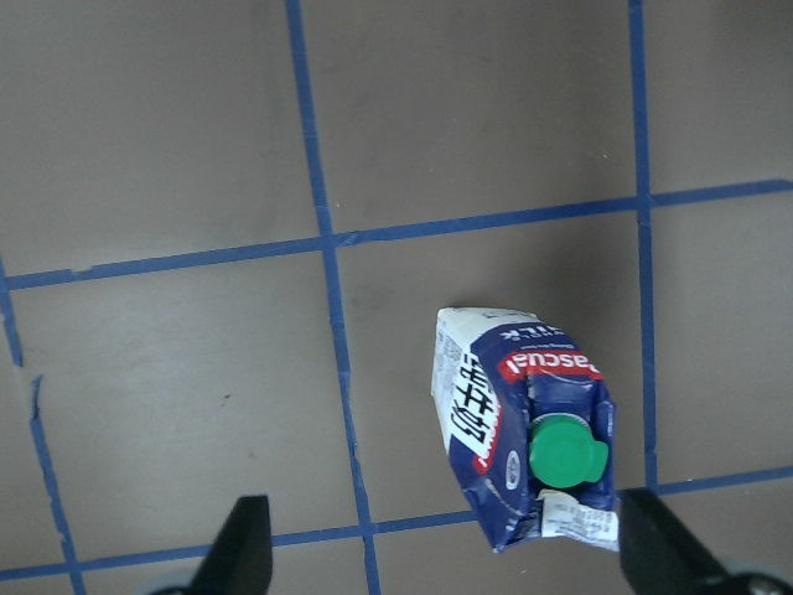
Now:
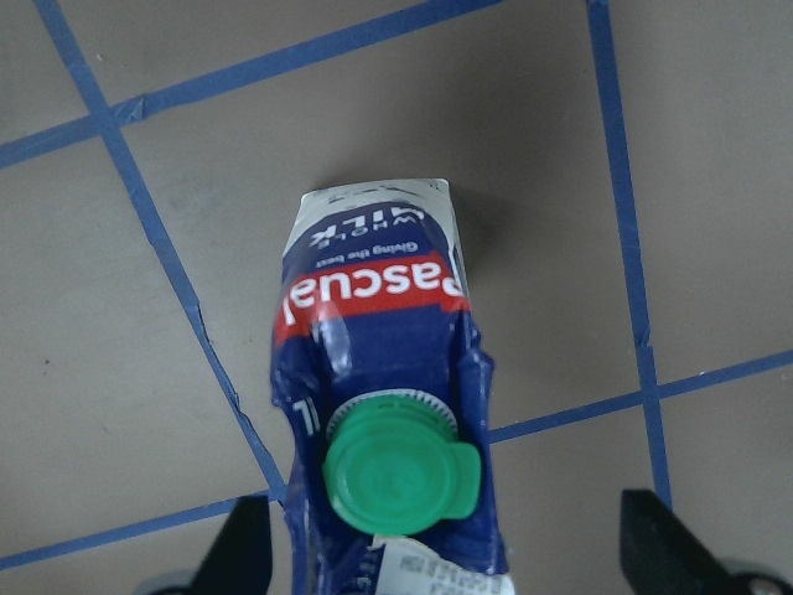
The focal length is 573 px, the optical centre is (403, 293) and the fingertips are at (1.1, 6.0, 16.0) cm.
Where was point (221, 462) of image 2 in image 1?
[325, 498]
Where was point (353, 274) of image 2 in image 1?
[544, 355]
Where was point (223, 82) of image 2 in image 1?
[409, 232]
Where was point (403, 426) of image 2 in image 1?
[574, 428]
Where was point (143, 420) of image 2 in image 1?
[280, 454]
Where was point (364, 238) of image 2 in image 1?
[542, 339]
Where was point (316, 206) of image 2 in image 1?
[473, 317]
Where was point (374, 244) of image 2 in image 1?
[550, 342]
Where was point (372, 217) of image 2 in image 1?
[538, 329]
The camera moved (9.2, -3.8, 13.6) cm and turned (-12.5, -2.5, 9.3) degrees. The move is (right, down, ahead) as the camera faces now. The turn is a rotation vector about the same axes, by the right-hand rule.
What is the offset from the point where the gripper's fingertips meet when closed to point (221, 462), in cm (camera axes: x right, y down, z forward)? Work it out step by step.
Same point in image 1: (325, 498)
Lens distortion: small
With the camera's turn undone = (325, 498) rotated by (12.5, 2.5, -9.3) degrees = (376, 372)
Shift in x = 376 - 221 = 155 px
Pixels from centre = 376 - 403 = -27 px
Depth = (focal length * move right - pixels from centre * move ahead) / shift = (573 * 9.2 - (-27) * 13.6) / 155 = (5271.6 - (-367.2)) / 155 = 5638.8 / 155 = 36.4 cm
Right of the camera = (x - centre x) * depth / focal length = (221 - 403) * 36.4 / 573 = -11.6 cm
Down from the camera = (y - centre y) * depth / focal length = (462 - 293) * 36.4 / 573 = 10.7 cm
Offset = (right, down, depth) - fingertips = (-11.6, 10.7, 36.4) - (1.1, 6.0, 16.0) = (-12.7, 4.7, 20.4) cm
Would the fingertips close on that exact spot? no
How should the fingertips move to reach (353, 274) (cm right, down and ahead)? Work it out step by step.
Same point in image 1: (544, 355)
Lens distortion: small
With the camera's turn undone = (544, 355) rotated by (12.5, 2.5, -9.3) degrees = (570, 204)
Shift in x = 570 - 353 = 217 px
Pixels from centre = 570 - 403 = 167 px
Depth = (focal length * move right - pixels from centre * move ahead) / shift = (573 * 9.2 - 167 * 13.6) / 217 = (5271.6 - 2271.2) / 217 = 3000.4 / 217 = 13.8 cm
Right of the camera = (x - centre x) * depth / focal length = (353 - 403) * 13.8 / 573 = -1.2 cm
Down from the camera = (y - centre y) * depth / focal length = (274 - 293) * 13.8 / 573 = -0.5 cm
Offset = (right, down, depth) - fingertips = (-1.2, -0.5, 13.8) - (1.1, 6.0, 16.0) = (-2.3, -6.5, -2.2) cm
Would the fingertips close on that exact spot? no
